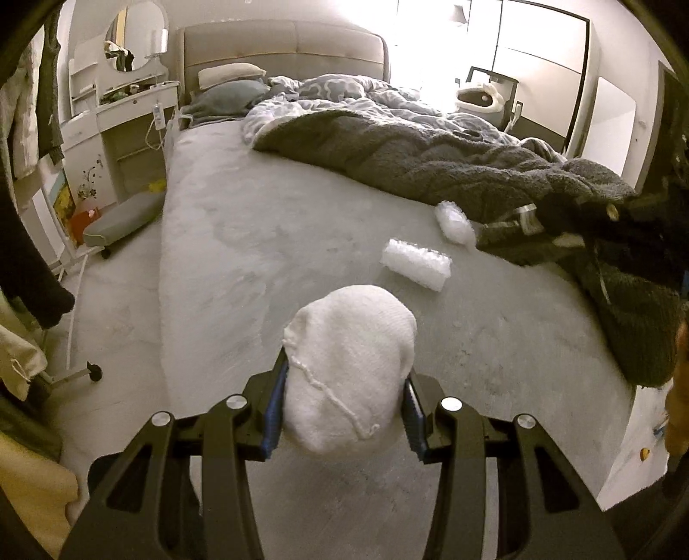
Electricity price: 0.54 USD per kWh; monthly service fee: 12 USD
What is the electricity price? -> 0.54 USD per kWh
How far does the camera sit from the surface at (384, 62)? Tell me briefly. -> About 1506 mm.
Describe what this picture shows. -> A gripper holds a rolled-up white cloth item over a bed with a grey sheet, with bubble-wrap-like pieces and a rumpled dark blanket lying on it in a bedroom.
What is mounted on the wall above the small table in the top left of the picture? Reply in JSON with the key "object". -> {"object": "mirror"}
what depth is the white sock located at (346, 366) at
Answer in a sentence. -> It's 88 mm away.
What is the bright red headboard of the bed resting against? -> The headboard is greyish-beige, not red; it's against a wall.
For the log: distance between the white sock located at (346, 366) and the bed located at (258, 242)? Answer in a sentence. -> It's about 215 mm.
